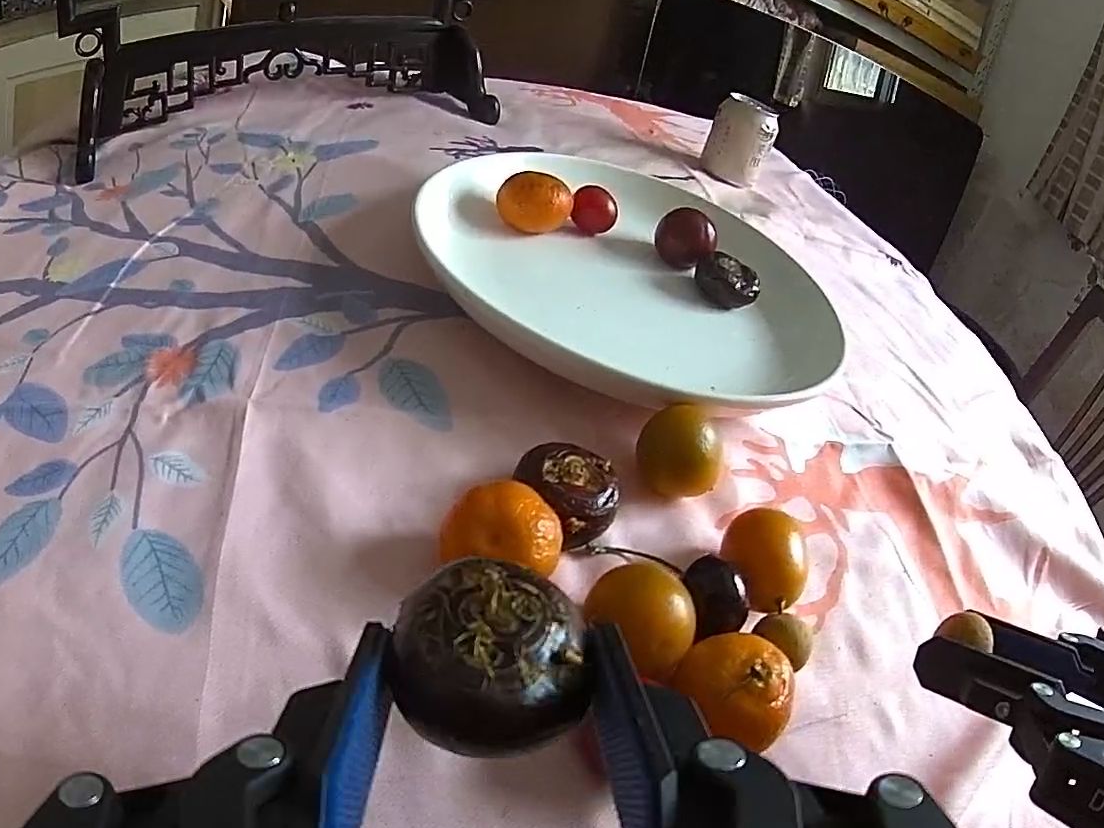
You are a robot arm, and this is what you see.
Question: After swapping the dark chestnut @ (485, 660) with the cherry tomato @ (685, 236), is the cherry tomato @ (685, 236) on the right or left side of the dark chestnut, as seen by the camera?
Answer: Left.

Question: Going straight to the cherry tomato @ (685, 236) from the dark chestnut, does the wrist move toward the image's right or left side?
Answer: Right.

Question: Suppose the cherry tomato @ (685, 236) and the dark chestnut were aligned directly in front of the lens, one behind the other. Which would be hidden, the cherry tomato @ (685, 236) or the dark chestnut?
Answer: The cherry tomato.

